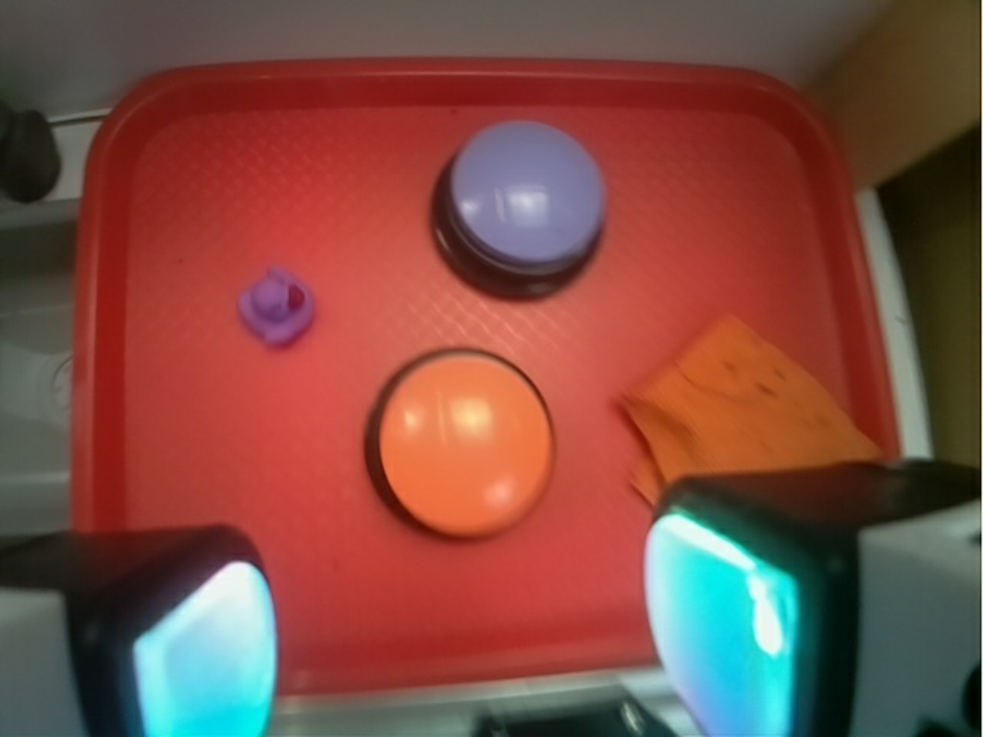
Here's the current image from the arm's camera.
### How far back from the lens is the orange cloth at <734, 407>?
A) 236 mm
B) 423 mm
A

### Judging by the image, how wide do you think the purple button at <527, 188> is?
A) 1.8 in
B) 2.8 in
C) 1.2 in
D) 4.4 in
B

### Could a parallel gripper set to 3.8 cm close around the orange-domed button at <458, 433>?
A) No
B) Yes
A

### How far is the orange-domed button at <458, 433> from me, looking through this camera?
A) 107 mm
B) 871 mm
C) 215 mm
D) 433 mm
C

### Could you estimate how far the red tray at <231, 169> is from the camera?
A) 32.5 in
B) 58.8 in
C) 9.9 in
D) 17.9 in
C

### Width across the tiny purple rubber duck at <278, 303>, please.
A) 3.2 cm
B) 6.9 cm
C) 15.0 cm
A

